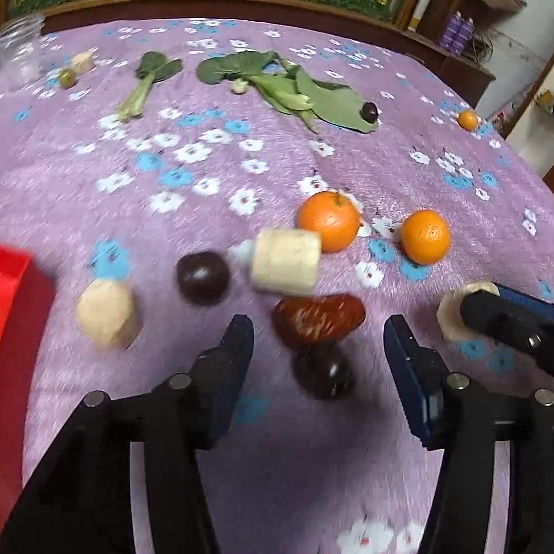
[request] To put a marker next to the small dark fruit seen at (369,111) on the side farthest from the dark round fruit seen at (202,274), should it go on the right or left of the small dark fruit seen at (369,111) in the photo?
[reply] right
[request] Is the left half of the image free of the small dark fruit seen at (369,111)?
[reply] yes
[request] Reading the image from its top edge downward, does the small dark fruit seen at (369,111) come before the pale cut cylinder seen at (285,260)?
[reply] yes
